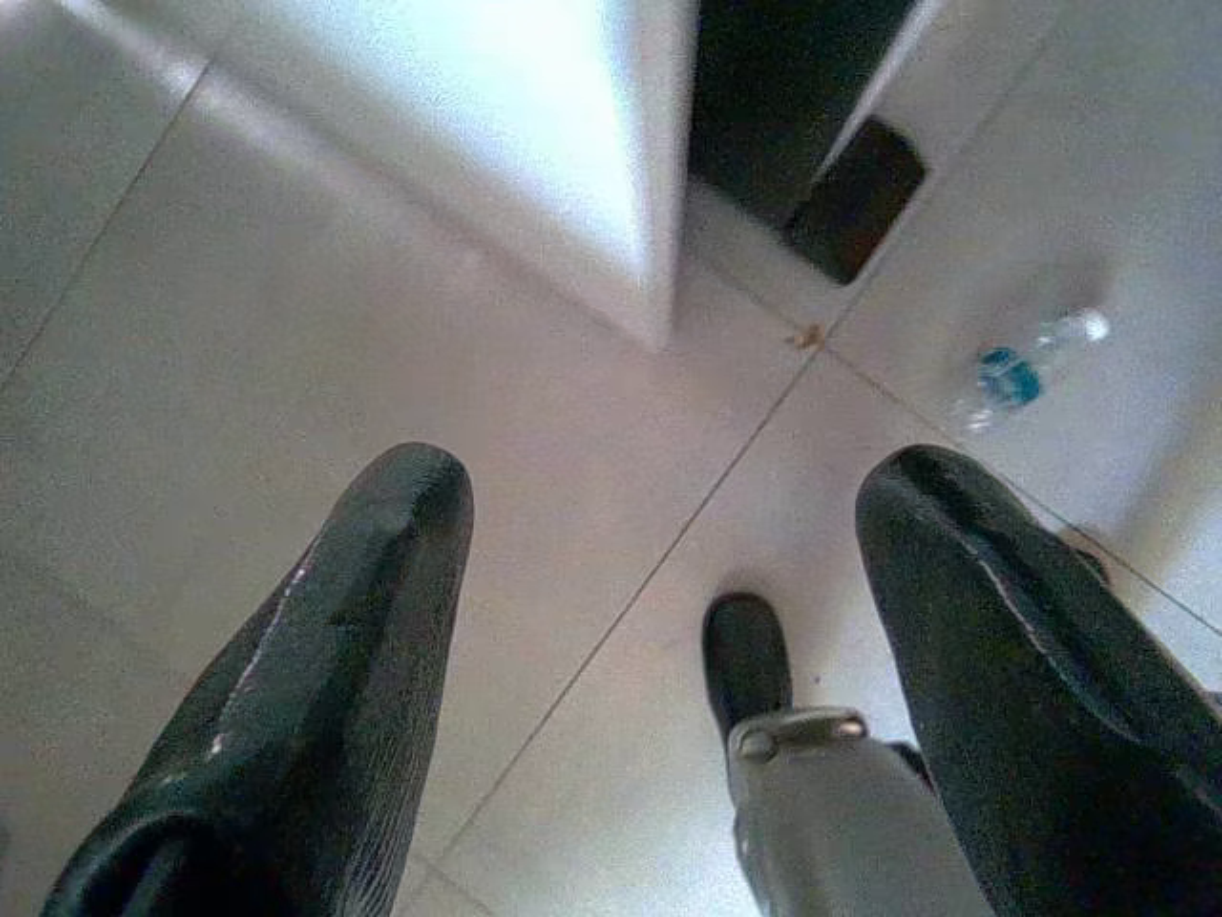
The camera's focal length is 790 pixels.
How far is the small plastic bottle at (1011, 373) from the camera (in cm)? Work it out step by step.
True span: about 14.0 cm
Endpoints: (954, 412), (1101, 313)
Apparent span = sqrt((1101 - 954)^2 + (412 - 313)^2) = 177 px
Distance = focal length * true span / apparent span = 790 * 14.0 / 177 = 62.5 cm
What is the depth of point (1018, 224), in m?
0.637
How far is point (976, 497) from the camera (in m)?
0.084
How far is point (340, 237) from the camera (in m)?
0.687
